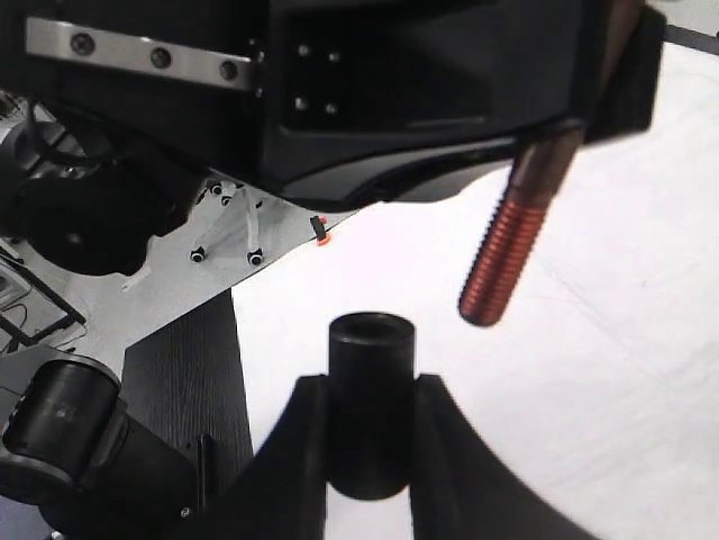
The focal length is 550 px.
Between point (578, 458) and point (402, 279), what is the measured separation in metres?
0.247

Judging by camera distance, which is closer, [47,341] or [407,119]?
[407,119]

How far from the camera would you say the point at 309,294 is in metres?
0.614

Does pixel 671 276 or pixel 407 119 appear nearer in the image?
pixel 407 119

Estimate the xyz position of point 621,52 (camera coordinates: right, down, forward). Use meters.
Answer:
(0.045, -0.034, 0.097)

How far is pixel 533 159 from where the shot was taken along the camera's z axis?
0.105m

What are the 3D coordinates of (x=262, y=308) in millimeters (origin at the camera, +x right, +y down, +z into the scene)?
(-117, 72, 635)

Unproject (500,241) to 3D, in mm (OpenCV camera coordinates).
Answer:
(28, -1, 112)

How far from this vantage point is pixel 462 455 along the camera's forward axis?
8.5 cm

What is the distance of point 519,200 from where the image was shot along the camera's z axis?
108 mm

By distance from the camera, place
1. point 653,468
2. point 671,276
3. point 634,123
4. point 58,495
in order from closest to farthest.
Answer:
point 634,123 → point 653,468 → point 58,495 → point 671,276

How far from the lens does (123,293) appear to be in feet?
8.334

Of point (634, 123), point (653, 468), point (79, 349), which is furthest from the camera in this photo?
point (79, 349)

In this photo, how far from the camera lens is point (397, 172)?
12.7 cm

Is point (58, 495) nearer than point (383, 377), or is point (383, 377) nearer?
point (383, 377)

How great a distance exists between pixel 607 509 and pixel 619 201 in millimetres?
278

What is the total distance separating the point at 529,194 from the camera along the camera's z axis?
107 mm

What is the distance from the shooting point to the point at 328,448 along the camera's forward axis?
10.3cm

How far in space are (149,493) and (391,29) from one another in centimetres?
43.3

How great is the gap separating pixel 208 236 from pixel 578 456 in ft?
7.770

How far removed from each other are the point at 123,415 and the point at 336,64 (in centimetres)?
41.5

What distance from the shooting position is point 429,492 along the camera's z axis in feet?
0.271

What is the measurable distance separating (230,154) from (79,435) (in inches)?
13.68
